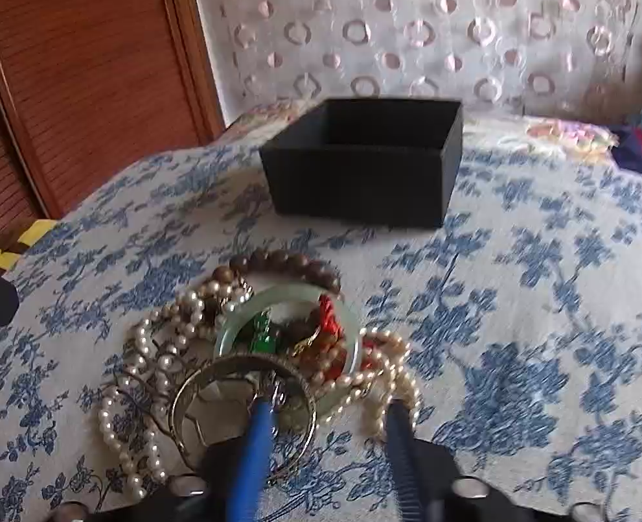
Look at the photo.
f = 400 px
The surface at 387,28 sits 71.0 in from the camera.
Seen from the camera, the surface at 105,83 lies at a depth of 37.6 in.
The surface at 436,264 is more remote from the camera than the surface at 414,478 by 6.2 in.
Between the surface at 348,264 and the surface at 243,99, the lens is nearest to the surface at 348,264.
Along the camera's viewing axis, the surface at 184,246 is 11.7 in out.
